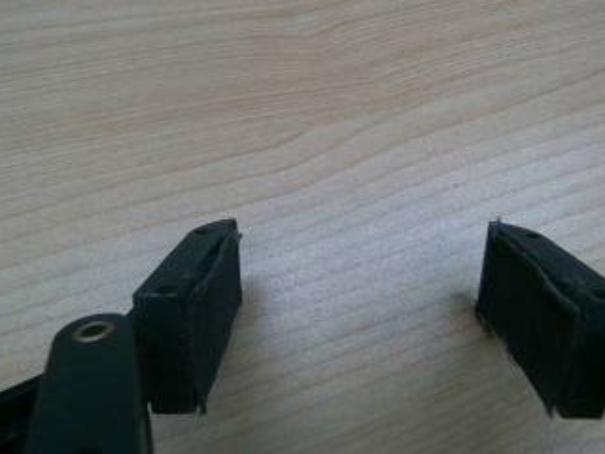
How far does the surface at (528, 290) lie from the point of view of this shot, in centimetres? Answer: Roughly 7.7 cm from the viewpoint.
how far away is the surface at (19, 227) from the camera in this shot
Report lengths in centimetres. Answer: 12.4 cm or so.
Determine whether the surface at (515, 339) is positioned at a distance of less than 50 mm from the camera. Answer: No.
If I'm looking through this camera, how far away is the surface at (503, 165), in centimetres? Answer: Approximately 13.1 cm.
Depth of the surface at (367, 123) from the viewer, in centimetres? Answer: Depth: 14.0 cm.
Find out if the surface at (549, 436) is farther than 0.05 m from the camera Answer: Yes.
